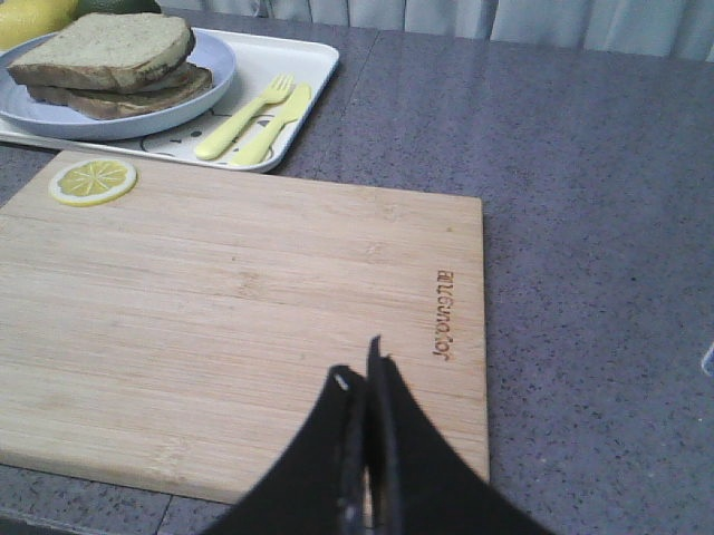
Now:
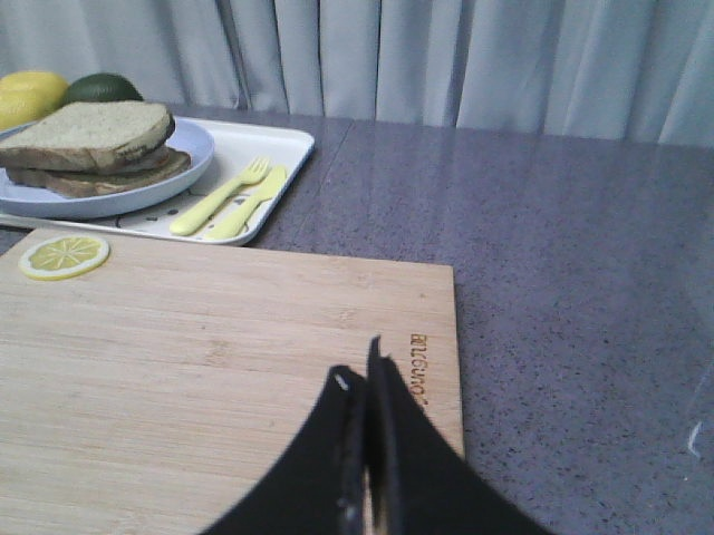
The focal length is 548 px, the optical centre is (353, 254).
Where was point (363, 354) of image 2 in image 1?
[389, 292]
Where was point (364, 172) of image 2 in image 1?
[391, 91]
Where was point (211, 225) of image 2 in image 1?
[236, 149]
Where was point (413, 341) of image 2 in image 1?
[440, 278]
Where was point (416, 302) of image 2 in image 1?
[444, 237]
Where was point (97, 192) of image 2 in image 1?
[120, 112]
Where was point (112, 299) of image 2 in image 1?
[143, 227]
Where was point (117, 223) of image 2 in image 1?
[142, 145]
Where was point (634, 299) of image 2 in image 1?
[665, 235]
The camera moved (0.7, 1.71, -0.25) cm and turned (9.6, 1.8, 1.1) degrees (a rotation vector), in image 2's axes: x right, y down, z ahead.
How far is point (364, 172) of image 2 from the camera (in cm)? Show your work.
In image 1: (391, 91)
Lens distortion: small
Corrected for the turn = (391, 91) rotated by (-9.6, -1.8, -1.1) degrees = (371, 187)
Parallax in y = 187 - 172 = 15 px
Pixels from centre = 187 - 254 = -67 px
Depth = (focal length × move down - pixels from centre × move ahead) / parallax = (548 × 1.71 - (-67) × (-0.25)) / 15 = (937.08 - 16.75) / 15 = 920.33 / 15 = 61.4 cm
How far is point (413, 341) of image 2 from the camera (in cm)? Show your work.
In image 1: (440, 278)
Lens distortion: small
Corrected for the turn = (440, 278) rotated by (-9.6, -1.8, -1.1) degrees = (425, 370)
Parallax in y = 370 - 341 = 29 px
Pixels from centre = 370 - 254 = 116 px
Depth = (focal length × move down - pixels from centre × move ahead) / parallax = (548 × 1.71 - 116 × (-0.25)) / 29 = (937.08 - (-29)) / 29 = 966.08 / 29 = 33.3 cm
